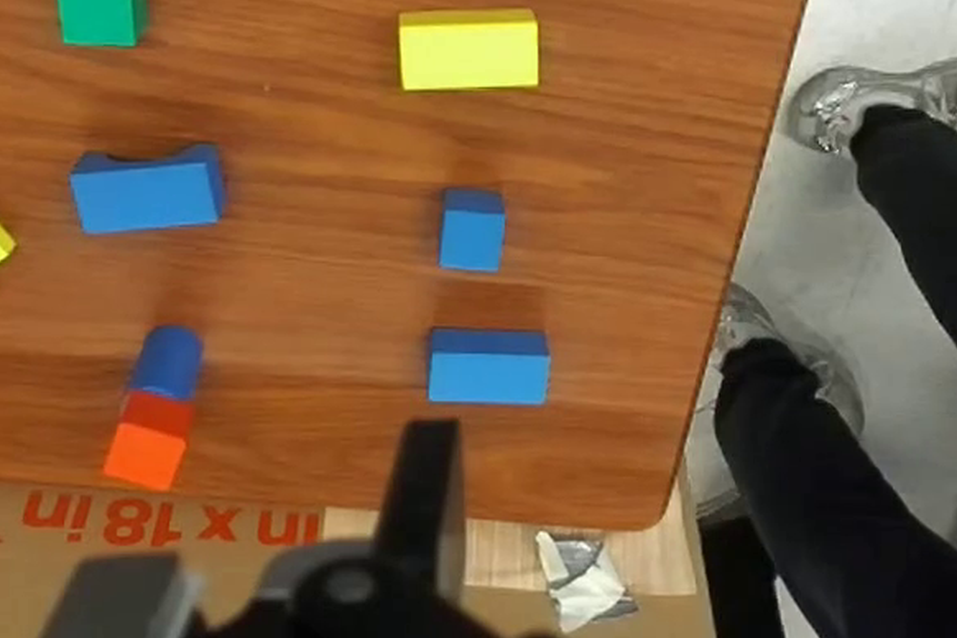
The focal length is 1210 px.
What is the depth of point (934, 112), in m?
1.333
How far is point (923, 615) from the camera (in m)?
0.792
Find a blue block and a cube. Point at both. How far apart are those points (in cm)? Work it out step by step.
Blue block: pixel (134, 196), depth ~ 53.3 cm
Cube: pixel (104, 4), depth ~ 49.4 cm
Gap across the image ~ 7.5 cm
Depth gap = 53.3 - 49.4 = 3.9 cm
Straight-line distance = sqrt(gap across the image**2 + depth gap**2) = sqrt(7.5**2 + 3.9**2) = 8.5 cm
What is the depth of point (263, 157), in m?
0.561
